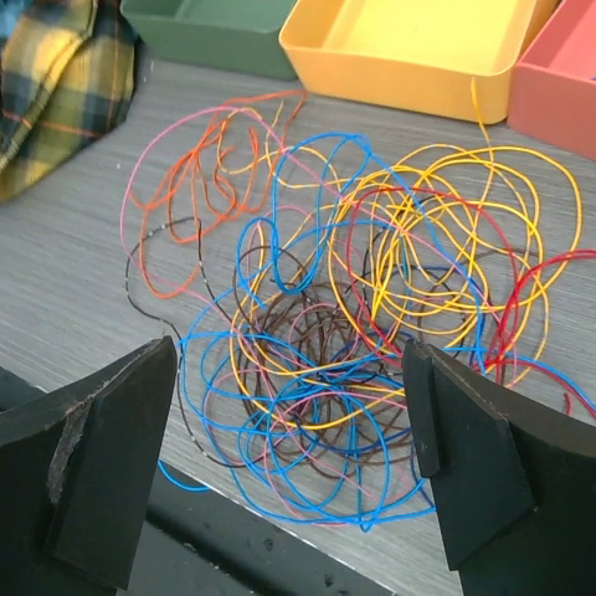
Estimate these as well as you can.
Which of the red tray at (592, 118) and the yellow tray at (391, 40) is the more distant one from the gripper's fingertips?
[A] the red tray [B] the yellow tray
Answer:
[B] the yellow tray
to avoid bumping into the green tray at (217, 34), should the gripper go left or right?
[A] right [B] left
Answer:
[A] right
